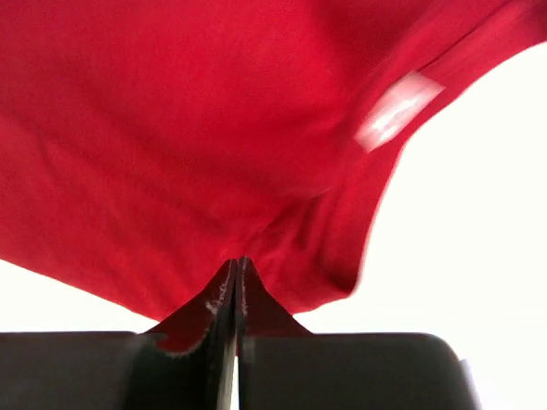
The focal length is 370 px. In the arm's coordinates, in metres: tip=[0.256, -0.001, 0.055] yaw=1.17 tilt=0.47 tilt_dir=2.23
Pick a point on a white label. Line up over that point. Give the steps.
White label: at (398, 109)
Where the gripper would land: (224, 228)
Error right in the image ≈ 0.080 m
Error up in the image ≈ 0.053 m
Image right, in the arm's axes = (cos(yaw), sin(yaw)) = (cos(1.17), sin(1.17)) = (0.390, 0.921)
Image up, in the arm's axes = (-sin(yaw), cos(yaw)) = (-0.921, 0.390)
Move = error right * image right + error up * image up = 0.080 * (0.390, 0.921) + 0.053 * (-0.921, 0.390) = (-0.018, 0.094) m
Goal = tip + move = (0.256, -0.001) + (-0.018, 0.094) = (0.238, 0.093) m
Length of the move = sqrt((-0.018)^2 + 0.094^2) = 0.096 m
Already lined up (within 0.02 m)? 0.096 >= 0.02, so no
